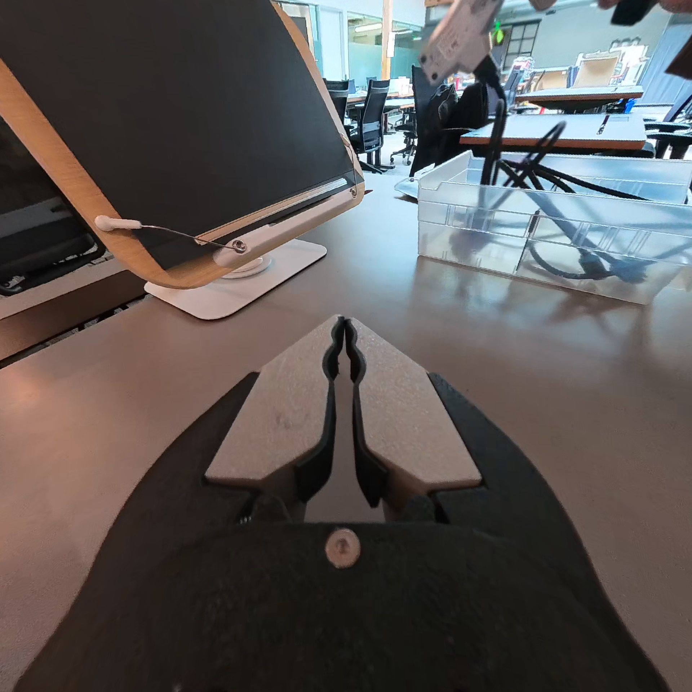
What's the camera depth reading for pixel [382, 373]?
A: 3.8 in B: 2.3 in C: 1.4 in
A: 3.8 in
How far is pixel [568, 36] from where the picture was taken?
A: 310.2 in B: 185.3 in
B: 185.3 in
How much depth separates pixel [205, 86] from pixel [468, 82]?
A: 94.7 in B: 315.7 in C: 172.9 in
C: 172.9 in
